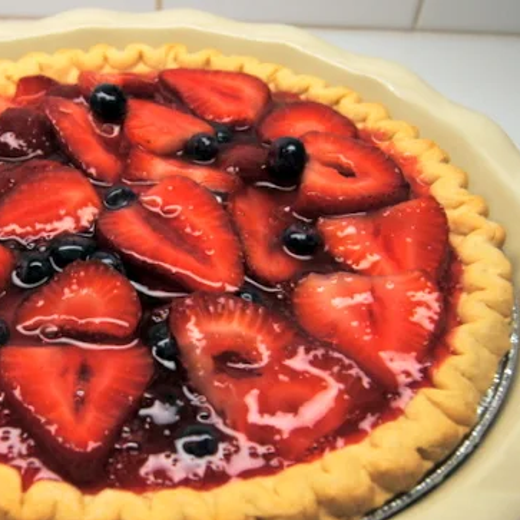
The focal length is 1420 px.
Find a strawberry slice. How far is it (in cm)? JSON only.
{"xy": [265, 373], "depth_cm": 43.1}
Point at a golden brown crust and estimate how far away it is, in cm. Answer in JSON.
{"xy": [162, 509], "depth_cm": 40.4}
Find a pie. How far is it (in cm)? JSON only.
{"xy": [145, 302], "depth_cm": 45.7}
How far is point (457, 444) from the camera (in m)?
0.436
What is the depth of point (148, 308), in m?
0.455
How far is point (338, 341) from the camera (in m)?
0.443
